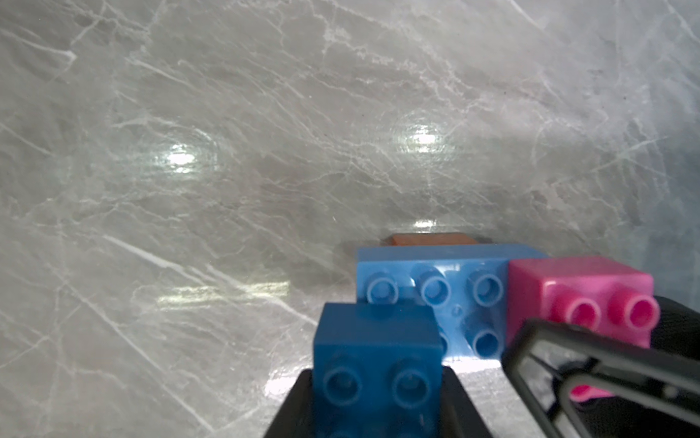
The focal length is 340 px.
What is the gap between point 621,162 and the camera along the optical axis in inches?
5.48

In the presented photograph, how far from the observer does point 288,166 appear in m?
0.141

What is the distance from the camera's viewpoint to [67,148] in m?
0.141

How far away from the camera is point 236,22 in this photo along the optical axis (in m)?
0.134

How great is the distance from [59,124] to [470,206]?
0.167m

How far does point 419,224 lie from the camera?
0.144m

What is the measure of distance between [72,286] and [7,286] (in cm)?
2.5

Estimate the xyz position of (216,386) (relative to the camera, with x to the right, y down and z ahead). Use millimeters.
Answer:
(-55, 65, 154)

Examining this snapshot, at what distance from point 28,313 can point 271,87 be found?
12.9cm

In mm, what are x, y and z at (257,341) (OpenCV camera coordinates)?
(-38, 47, 151)

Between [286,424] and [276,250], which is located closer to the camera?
[286,424]

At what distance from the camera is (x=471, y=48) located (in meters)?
0.134

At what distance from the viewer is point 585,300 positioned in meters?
0.084

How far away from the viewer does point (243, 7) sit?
13.3 centimetres

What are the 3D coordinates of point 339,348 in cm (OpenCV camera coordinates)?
(-0.2, 2.8, 8.4)

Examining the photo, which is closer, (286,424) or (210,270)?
(286,424)

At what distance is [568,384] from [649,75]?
0.443 feet

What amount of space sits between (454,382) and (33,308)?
0.540 ft

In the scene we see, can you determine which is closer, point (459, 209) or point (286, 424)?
point (286, 424)

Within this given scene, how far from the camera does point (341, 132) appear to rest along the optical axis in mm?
139

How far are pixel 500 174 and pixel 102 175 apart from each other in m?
0.161
